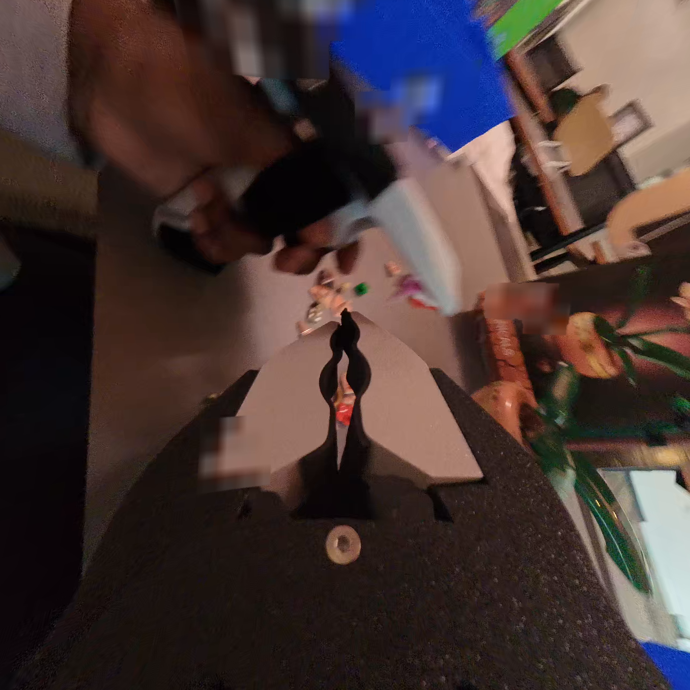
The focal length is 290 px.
The distance from the camera to the spot at pixel column 280, row 378 comes out to 9.1 cm.
The additional distance from the camera to the spot at pixel column 670, row 480, beyond the spot at pixel column 428, row 335, is 297.1 cm.
When the spot at pixel column 448, row 174 and the spot at pixel column 658, row 566 are compared by camera distance, the farther is the spot at pixel column 658, row 566.
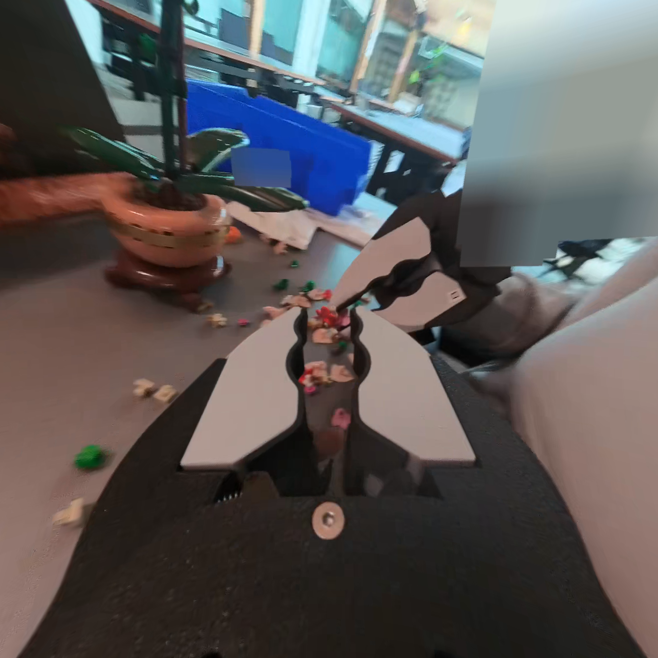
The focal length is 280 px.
The distance from the camera to the spot at pixel column 259, row 409 comes out to 7.6 cm.
The additional distance from the camera to the spot at pixel column 582, row 277, beyond the spot at pixel column 404, row 242, is 210.5 cm.
When the spot at pixel column 374, row 462 and the spot at pixel column 323, row 204 are compared by camera distance, the farther is the spot at pixel column 323, row 204.
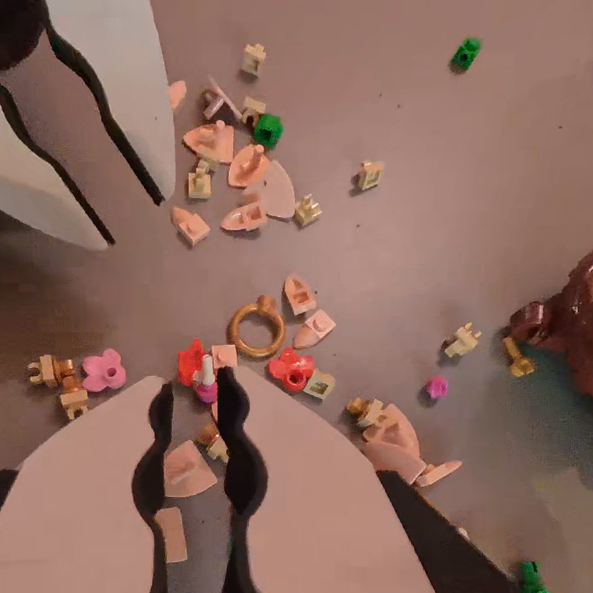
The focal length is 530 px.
The distance from the camera to the spot at pixel column 285, row 560 comes out to 7.1 cm.
The additional distance from the camera to the spot at pixel column 162, row 217, beyond the spot at pixel column 143, row 82, is 5.8 cm.
When the spot at pixel column 363, row 70 and the spot at pixel column 119, row 554 are compared by camera distance, the farther is the spot at pixel column 363, row 70.
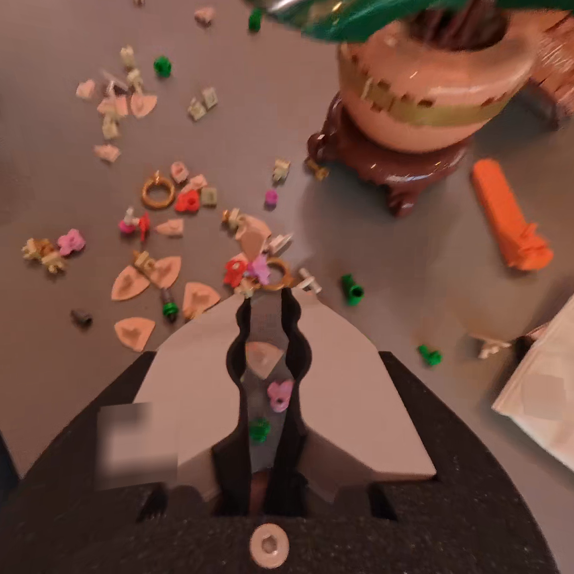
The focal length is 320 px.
The distance from the camera to the spot at pixel column 234, row 62 comes out to 23.9 cm.
The additional distance from the camera to the spot at pixel column 109, row 58, beyond the spot at pixel column 110, row 160, is 3.8 cm.
When the spot at pixel column 331, row 342 and the spot at pixel column 216, row 490 are compared by camera distance, the farther is the spot at pixel column 331, row 342.
